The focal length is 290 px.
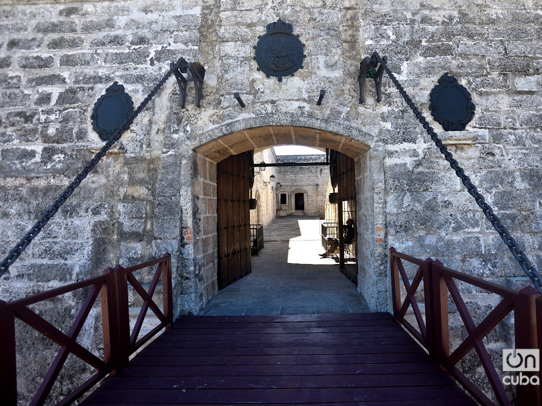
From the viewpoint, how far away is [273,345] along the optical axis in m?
2.46

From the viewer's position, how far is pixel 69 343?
1764 mm

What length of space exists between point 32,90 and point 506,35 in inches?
216

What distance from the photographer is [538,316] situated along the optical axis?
1307mm

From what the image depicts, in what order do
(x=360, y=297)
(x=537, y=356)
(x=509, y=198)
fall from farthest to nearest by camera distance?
1. (x=360, y=297)
2. (x=509, y=198)
3. (x=537, y=356)

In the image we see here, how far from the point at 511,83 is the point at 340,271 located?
353 cm

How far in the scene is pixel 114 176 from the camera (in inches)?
129

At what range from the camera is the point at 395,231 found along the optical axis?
308cm

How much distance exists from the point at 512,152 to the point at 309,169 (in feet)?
65.3

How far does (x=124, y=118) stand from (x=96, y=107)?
0.35 m

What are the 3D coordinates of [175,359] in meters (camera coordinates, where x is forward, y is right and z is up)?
(2.29, -0.76, -1.24)

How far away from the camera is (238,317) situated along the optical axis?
309 cm

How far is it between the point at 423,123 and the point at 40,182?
13.3ft

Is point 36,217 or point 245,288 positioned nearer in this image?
point 36,217

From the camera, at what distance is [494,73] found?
10.5 ft

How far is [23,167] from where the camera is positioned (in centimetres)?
332

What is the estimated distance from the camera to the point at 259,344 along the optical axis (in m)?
2.50

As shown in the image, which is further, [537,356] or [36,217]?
[36,217]

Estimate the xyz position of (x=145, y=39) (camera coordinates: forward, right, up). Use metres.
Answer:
(3.39, -1.47, 1.92)

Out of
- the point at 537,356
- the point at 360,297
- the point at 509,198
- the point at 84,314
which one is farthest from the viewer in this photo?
the point at 360,297

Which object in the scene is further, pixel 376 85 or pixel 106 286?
pixel 376 85

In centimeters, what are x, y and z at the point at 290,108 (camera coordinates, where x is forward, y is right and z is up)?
(327, 23, 108)

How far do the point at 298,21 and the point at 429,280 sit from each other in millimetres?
3085
